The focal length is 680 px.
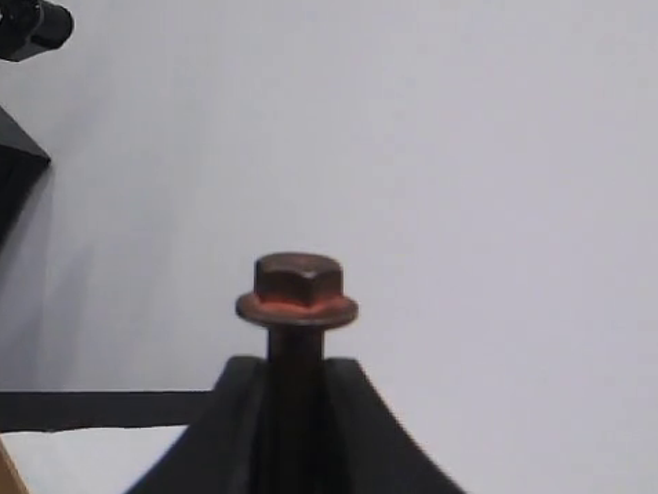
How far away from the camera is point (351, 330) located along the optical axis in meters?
0.893

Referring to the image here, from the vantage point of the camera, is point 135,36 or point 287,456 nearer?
point 287,456

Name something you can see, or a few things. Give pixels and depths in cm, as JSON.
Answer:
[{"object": "rusty hex-headed bolt", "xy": [297, 297], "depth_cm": 10.5}]

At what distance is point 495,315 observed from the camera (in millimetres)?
788

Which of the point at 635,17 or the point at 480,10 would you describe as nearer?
the point at 635,17

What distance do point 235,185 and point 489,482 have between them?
549mm

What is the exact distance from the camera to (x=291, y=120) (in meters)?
0.995

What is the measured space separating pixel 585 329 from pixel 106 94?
3.145 ft

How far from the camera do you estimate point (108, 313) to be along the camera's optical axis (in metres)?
1.181

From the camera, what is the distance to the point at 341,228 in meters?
0.921

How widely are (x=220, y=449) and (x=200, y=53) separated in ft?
3.701

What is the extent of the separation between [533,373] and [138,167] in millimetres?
758

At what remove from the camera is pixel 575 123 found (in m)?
0.759

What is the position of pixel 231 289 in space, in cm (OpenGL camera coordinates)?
(-14.8, -6.4, -102.1)

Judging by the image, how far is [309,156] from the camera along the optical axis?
0.968 meters

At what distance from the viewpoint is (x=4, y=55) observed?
1032 mm

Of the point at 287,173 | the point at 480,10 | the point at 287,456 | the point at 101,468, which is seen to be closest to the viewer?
the point at 287,456

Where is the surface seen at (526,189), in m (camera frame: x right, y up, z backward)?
(0.221, 0.065, -0.783)
